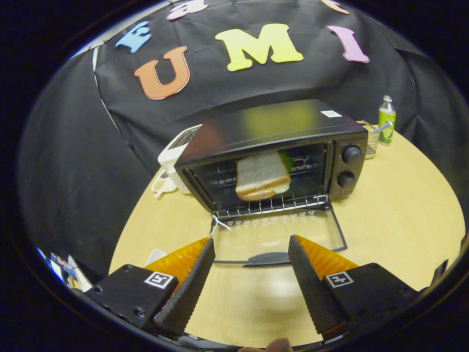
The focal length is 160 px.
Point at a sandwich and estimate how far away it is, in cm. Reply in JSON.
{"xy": [264, 180], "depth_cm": 29.2}
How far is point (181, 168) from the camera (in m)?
0.255
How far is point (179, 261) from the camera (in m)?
0.096
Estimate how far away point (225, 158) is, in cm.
23.6
